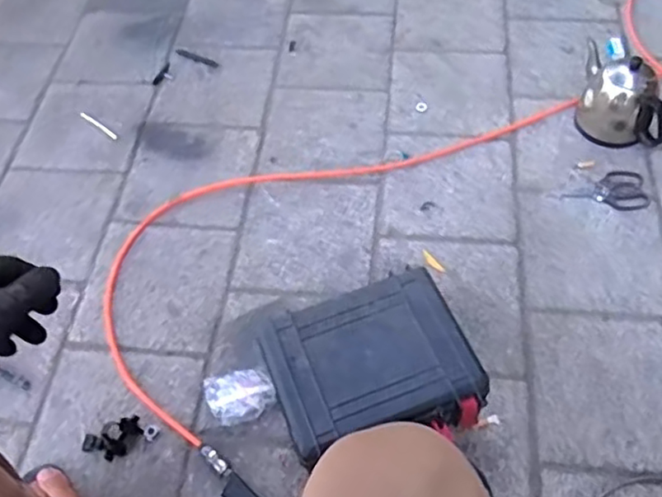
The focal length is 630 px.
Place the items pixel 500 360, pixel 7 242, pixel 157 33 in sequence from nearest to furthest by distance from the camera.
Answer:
pixel 500 360, pixel 7 242, pixel 157 33

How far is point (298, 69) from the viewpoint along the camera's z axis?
1364mm

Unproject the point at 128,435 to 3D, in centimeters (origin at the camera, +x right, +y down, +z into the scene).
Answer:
(-30.0, 27.7, 93.0)

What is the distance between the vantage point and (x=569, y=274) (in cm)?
105.4

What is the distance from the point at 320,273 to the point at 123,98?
0.605m

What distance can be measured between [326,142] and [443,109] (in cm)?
25.0

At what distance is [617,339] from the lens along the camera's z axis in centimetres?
98.7

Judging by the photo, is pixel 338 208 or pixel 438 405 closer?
pixel 438 405

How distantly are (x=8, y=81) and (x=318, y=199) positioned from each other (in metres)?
0.739

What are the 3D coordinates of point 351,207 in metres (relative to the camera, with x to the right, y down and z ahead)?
(0.038, -0.076, 1.154)

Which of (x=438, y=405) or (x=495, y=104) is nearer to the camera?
(x=438, y=405)

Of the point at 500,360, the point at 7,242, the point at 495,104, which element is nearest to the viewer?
the point at 500,360

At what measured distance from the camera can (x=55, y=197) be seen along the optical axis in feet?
3.895

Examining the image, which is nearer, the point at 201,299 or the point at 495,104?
the point at 201,299

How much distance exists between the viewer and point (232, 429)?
944 millimetres

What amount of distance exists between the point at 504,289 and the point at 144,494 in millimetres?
643

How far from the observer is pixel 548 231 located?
43.44 inches

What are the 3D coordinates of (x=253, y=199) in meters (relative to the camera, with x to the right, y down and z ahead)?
(-0.145, -0.093, 1.177)

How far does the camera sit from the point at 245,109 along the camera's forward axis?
130.0 centimetres

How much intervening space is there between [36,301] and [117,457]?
456 mm

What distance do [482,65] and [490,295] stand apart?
0.558 meters

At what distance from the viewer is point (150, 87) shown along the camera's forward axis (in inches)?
53.13

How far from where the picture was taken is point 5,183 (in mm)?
1212
